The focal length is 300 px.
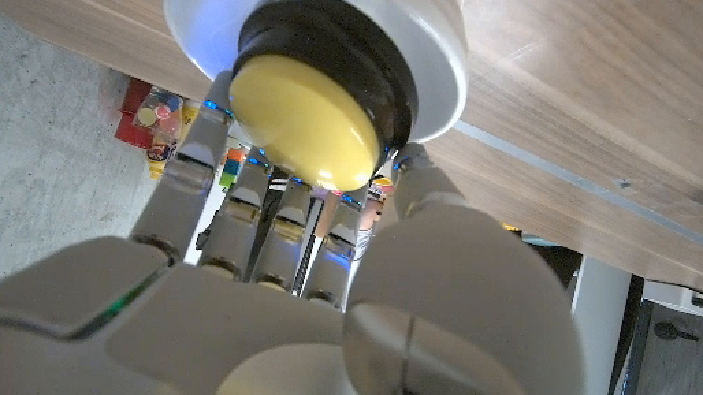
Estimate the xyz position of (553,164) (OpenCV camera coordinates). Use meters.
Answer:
(0.199, -0.029, 0.325)

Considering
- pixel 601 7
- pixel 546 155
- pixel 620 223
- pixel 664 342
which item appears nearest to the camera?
pixel 601 7

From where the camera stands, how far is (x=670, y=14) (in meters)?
0.15

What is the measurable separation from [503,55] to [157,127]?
0.67 metres

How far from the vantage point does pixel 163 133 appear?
0.65 meters

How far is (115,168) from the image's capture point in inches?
30.51

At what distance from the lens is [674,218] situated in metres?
0.38

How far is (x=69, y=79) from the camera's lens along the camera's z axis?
48.7cm

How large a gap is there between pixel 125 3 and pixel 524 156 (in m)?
0.39

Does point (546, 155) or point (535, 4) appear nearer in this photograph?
point (535, 4)

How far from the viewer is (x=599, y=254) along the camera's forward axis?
2.276 feet

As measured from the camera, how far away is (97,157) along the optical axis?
658 millimetres

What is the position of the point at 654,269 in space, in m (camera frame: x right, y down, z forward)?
(0.632, 0.144, 0.691)

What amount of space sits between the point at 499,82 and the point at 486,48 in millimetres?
37

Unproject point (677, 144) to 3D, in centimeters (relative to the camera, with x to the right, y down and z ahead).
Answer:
(23.1, -3.4, 24.1)

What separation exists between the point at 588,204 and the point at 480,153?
17.8 cm

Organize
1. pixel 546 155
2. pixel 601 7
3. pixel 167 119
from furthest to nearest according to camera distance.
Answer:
1. pixel 167 119
2. pixel 546 155
3. pixel 601 7

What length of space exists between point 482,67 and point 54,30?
1.488 ft

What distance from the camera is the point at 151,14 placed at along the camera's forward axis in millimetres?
247

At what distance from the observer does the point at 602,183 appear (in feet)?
1.11

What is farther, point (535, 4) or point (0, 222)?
point (0, 222)

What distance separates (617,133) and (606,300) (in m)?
2.17

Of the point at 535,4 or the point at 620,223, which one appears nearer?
the point at 535,4
